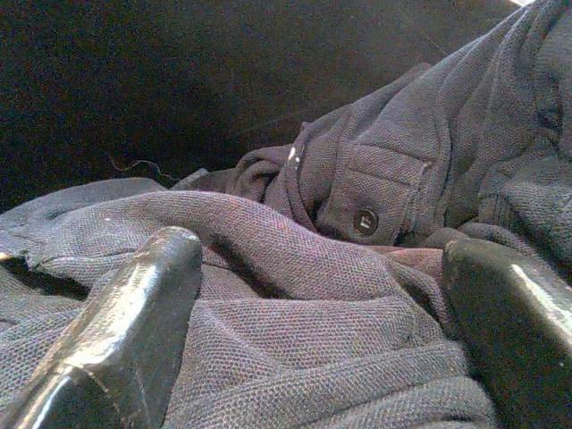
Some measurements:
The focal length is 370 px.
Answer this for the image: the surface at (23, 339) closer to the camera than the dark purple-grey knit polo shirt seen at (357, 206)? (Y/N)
Y
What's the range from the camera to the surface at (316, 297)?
10 centimeters
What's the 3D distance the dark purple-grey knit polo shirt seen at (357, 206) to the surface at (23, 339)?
11 centimeters
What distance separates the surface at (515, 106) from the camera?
11 centimeters
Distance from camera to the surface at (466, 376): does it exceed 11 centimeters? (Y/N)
N
